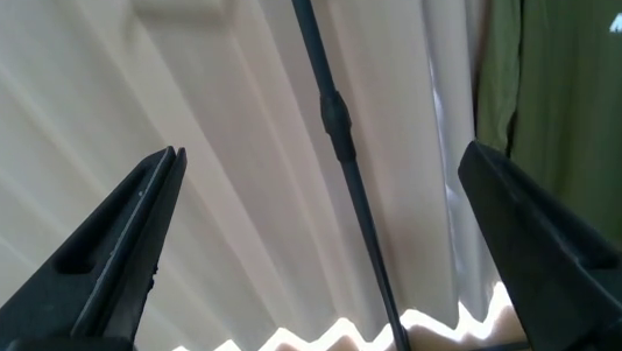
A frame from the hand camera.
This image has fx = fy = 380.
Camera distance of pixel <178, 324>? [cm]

115cm

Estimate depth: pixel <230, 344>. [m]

1.23m

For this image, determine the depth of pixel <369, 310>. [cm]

109cm

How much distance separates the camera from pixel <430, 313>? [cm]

112cm

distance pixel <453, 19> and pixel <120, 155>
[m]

0.63m

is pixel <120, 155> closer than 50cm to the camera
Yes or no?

no

